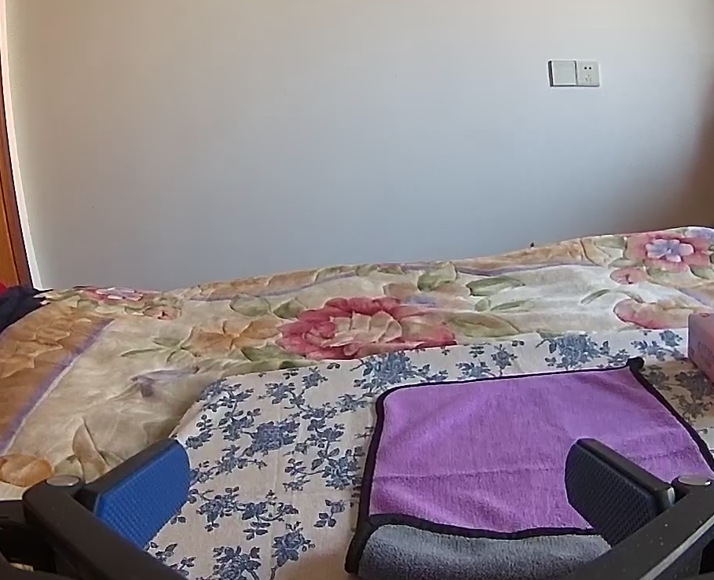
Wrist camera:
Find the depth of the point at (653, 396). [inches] ~20.2 inches.
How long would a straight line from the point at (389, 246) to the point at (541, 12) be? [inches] ~35.4 inches.
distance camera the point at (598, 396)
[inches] ~21.0 inches.
